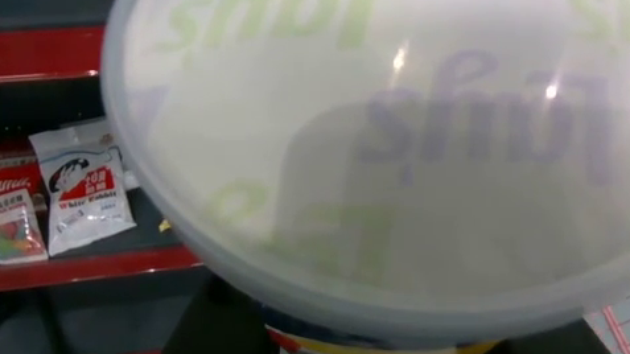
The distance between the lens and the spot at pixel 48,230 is 0.727 m.
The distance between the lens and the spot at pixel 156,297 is 1.066 m.
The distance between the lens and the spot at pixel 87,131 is 0.783 m.
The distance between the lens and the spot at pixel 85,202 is 0.729 m.
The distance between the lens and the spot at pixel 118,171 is 0.748 m.
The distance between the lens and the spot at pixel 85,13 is 0.381 m.
